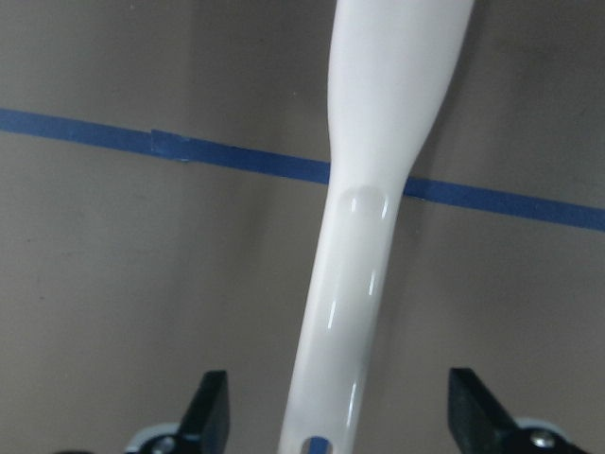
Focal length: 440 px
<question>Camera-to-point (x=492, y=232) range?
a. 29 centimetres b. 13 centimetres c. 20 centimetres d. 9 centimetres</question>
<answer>c. 20 centimetres</answer>
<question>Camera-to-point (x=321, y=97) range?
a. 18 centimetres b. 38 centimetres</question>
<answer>a. 18 centimetres</answer>
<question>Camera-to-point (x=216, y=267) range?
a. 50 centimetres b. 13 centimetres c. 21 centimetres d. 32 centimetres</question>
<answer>c. 21 centimetres</answer>
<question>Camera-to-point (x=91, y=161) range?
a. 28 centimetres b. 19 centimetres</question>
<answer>b. 19 centimetres</answer>
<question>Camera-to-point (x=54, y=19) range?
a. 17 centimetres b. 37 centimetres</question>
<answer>a. 17 centimetres</answer>
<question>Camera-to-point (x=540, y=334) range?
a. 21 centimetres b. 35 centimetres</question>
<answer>a. 21 centimetres</answer>
